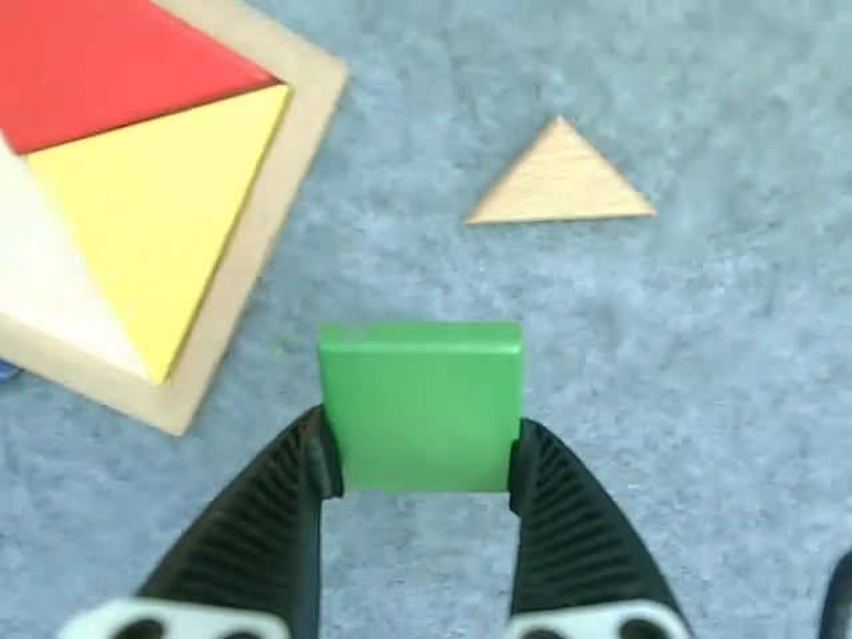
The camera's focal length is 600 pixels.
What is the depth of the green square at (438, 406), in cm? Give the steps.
Actual size ≈ 3.7 cm
Opposite edges: (325, 406), (521, 406)
Size in the image = 521 - 325 = 196 px
Depth = focal length · actual size / size in the image = 600 · 3.7 / 196 = 11.3 cm
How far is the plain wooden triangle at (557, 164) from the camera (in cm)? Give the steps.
Actual size ≈ 2.4 cm
Opposite edges: (556, 119), (560, 220)
Size in the image = √((560 - 556)² + (220 - 119)²) = 101 px
Depth = focal length · actual size / size in the image = 600 · 2.4 / 101 = 14.3 cm
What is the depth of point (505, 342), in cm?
10.6
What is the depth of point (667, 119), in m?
0.146
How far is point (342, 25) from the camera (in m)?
0.139
